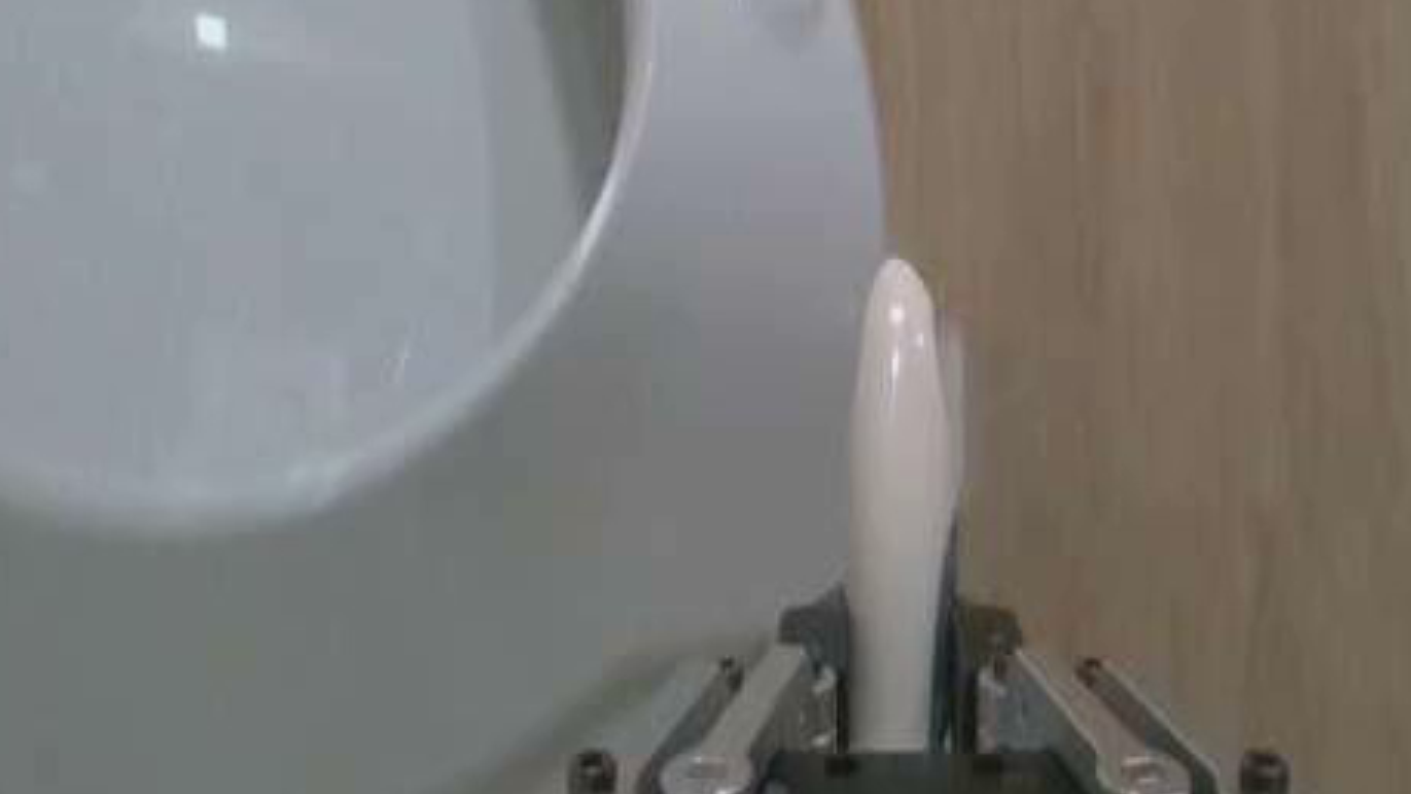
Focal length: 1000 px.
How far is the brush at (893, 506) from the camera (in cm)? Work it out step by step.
Real span ≈ 2.1 cm
Endpoints: (851, 506), (956, 508)
Apparent span = √((956 − 851)² + (508 − 506)²) = 105 px
Distance from the camera = focal length × real span ÷ apparent span = 1000 × 2.1 ÷ 105 = 20.0 cm
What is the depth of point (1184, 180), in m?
0.620
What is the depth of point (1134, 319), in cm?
63.9
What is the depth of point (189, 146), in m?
0.275
